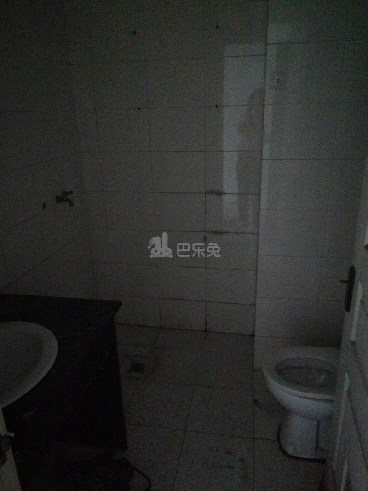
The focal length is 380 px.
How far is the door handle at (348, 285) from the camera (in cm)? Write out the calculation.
Endpoints: (352, 264), (346, 312)
Real size ≈ 14.7 cm
Size in pixels = √((352 − 346)² + (312 − 264)²) = 48 px
Depth = focal length × real size ÷ size in pixels = 380 × 14.7 ÷ 48 = 116.4 cm
